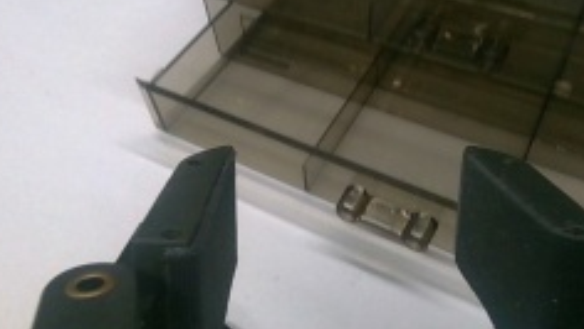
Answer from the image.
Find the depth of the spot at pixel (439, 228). approximately 7.3 inches
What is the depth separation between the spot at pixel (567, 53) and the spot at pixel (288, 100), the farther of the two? approximately 2.9 inches
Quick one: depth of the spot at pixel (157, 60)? approximately 10.8 inches
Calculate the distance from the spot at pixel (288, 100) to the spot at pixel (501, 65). approximately 3.8 inches
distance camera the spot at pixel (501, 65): approximately 7.3 inches
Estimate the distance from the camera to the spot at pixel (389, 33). approximately 8.0 inches
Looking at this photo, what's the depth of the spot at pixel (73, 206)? approximately 8.7 inches
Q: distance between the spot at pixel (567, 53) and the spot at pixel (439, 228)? approximately 2.8 inches
